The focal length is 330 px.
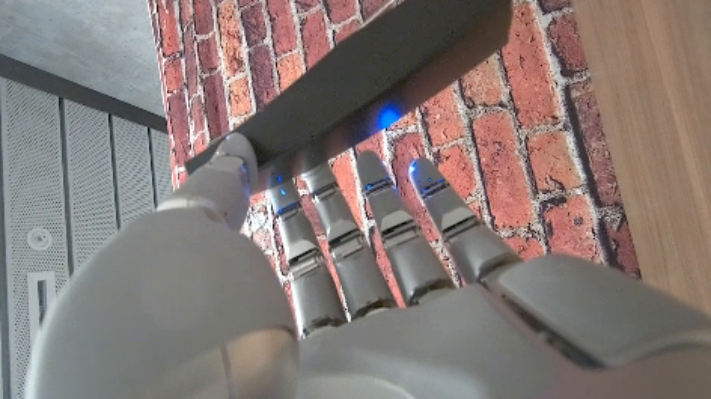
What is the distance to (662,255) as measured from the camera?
1.473 ft

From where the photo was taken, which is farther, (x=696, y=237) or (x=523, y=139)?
(x=523, y=139)

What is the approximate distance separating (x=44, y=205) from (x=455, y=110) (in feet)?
4.350

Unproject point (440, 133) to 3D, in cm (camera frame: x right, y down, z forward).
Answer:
(14.3, -10.3, 61.6)

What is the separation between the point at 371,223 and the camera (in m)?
0.632

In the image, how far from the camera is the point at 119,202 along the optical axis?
1.293 m

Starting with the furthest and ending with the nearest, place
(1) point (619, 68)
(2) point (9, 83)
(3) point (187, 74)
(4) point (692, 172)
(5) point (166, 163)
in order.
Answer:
1. (5) point (166, 163)
2. (2) point (9, 83)
3. (3) point (187, 74)
4. (1) point (619, 68)
5. (4) point (692, 172)

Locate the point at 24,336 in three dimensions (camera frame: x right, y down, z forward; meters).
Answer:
(-1.035, 0.394, 0.905)

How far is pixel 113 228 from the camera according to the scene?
49.03 inches

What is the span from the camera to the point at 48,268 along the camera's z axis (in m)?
1.005

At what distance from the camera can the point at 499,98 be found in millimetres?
595

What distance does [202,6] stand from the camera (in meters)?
0.828

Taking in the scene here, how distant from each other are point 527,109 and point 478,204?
0.154 m

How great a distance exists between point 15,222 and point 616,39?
1.512 meters

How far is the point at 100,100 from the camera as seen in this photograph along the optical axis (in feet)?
4.332

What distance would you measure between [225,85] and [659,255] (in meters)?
0.811

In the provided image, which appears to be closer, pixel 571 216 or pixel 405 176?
pixel 571 216

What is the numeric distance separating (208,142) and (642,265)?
0.809 m

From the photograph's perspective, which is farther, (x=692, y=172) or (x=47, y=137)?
(x=47, y=137)

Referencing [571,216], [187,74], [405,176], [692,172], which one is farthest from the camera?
[187,74]

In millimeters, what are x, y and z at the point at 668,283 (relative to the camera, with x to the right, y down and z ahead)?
(368, 95, 448)

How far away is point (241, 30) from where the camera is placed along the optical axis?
78.0 centimetres

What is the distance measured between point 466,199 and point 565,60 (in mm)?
236
